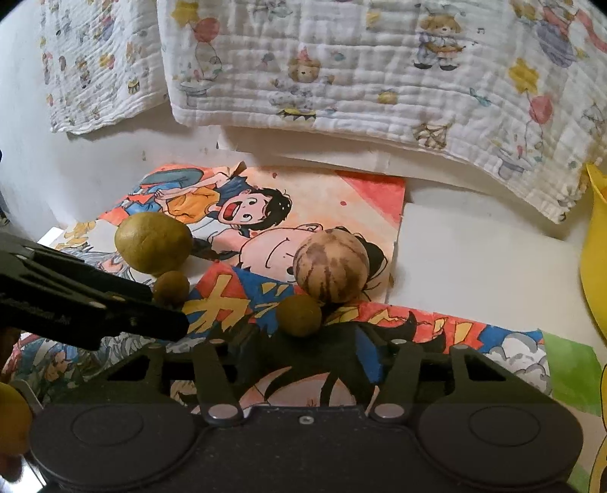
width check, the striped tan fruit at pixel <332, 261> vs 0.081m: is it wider No.
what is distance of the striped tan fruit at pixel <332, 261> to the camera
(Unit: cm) 17.1cm.
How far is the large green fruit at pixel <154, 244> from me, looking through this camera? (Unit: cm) 19.7cm.
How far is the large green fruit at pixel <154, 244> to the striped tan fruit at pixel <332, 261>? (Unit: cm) 13.5cm.
